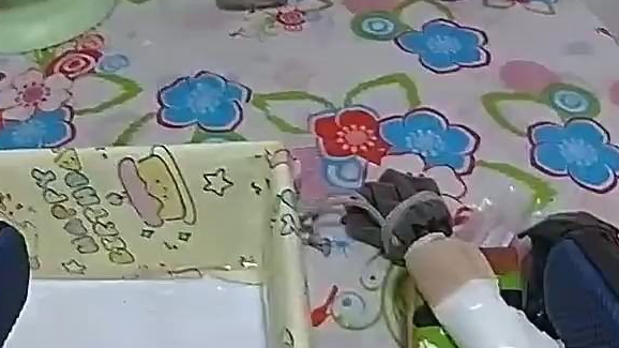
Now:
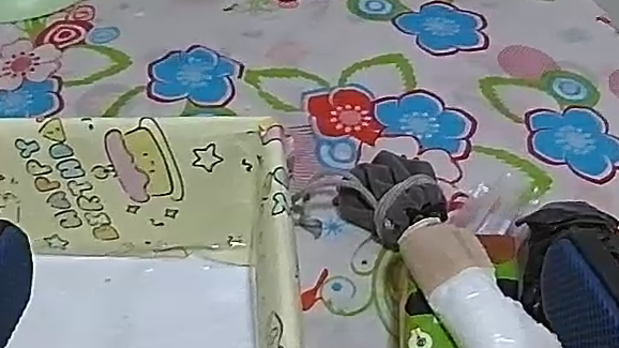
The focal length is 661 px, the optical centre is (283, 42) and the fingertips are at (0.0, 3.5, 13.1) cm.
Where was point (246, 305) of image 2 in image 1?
[260, 323]
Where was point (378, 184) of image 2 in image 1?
[384, 202]
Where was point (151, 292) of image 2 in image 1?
[167, 313]
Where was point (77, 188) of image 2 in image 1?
[93, 215]
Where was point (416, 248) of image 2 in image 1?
[421, 263]
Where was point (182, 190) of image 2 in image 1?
[194, 213]
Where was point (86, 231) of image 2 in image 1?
[102, 256]
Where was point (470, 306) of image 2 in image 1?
[475, 317]
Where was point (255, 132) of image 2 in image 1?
[263, 155]
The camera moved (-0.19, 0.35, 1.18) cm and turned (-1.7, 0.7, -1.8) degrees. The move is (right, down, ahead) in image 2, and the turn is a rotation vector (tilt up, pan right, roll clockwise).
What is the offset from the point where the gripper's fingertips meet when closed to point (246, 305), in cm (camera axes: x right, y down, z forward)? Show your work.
Match in image 1: (260, 323)
Lens distortion: too large to triangulate
Depth by eye ≈ 30.9 cm
Right of the camera ≈ -1.8 cm
Down from the camera ≈ 13.0 cm
Offset = (right, down, depth) − fingertips = (-1.8, 13.0, 30.9) − (0.0, 3.5, 13.1) = (-1.8, 9.5, 17.8) cm
Between the fingers? no
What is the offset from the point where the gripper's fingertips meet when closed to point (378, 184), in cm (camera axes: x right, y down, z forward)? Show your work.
Match in image 1: (384, 202)
Lens distortion: small
Without the rotation = (384, 202) rotated by (1.7, -0.7, 1.8) degrees = (370, 184)
Parallax in x = 370 − 378 = -8 px, too small to triangulate
Depth by eye ≈ 35.6 cm
Right of the camera ≈ 5.3 cm
Down from the camera ≈ 7.8 cm
Offset = (right, down, depth) − fingertips = (5.3, 7.8, 35.6) − (0.0, 3.5, 13.1) = (5.3, 4.3, 22.5) cm
Between the fingers? no
